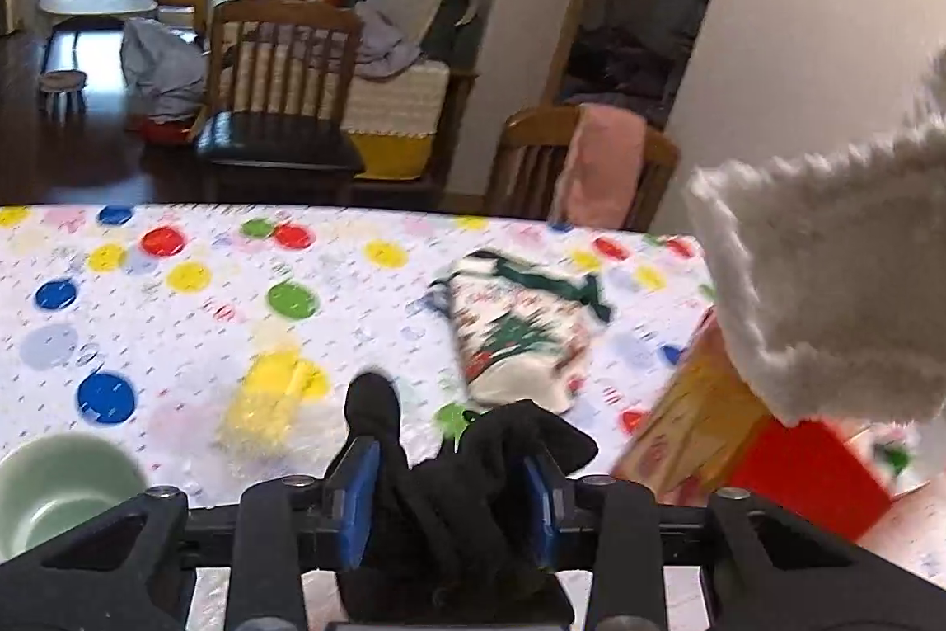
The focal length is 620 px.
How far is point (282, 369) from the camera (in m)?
0.407
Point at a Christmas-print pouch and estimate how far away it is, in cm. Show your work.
Pixel: (520, 332)
Endpoints: (446, 318), (586, 354)
Size in the image = √((586 − 446)² + (354 − 318)²) = 145 px
Actual size ≈ 11.9 cm
Distance from the camera = focal length × actual size / size in the image = 620 × 11.9 / 145 = 50.9 cm
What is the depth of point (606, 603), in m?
0.066
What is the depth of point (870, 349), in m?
0.191
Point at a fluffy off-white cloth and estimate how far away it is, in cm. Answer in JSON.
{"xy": [858, 283], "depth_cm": 18.8}
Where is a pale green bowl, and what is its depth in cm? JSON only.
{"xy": [58, 493], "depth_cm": 26.0}
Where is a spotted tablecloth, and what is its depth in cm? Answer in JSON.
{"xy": [42, 266], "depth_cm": 45.4}
